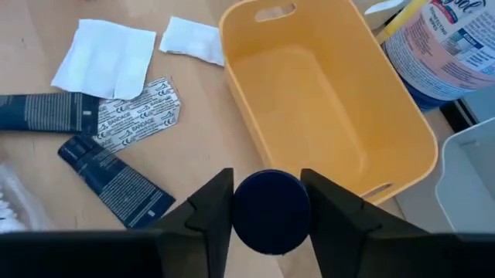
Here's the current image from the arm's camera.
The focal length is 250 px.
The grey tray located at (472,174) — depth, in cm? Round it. 31 centimetres.
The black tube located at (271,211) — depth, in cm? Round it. 9 centimetres.
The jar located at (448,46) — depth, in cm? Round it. 20 centimetres.
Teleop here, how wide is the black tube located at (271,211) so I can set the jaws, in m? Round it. 0.03 metres.
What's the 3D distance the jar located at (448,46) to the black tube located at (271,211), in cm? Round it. 22 centimetres.
